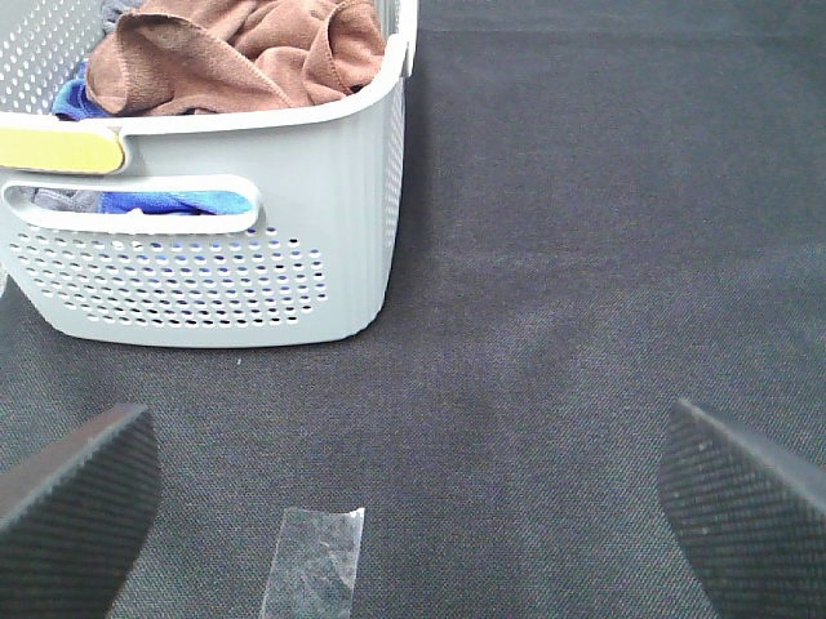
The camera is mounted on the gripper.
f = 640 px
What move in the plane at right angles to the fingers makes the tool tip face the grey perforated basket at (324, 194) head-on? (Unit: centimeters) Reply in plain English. Shift it 4.0 cm to the left and 0.1 cm up.
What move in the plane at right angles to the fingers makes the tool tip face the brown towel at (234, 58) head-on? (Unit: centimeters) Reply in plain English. Shift it 11.1 cm to the left and 6.0 cm up.
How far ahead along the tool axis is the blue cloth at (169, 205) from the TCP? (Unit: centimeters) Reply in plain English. About 25.1 cm along the axis.
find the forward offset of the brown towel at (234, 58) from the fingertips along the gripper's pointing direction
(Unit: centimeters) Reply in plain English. Approximately 34.8 cm.
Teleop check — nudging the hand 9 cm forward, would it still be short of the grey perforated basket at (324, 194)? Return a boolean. true
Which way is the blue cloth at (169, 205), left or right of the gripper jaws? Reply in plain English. The blue cloth at (169, 205)? left.
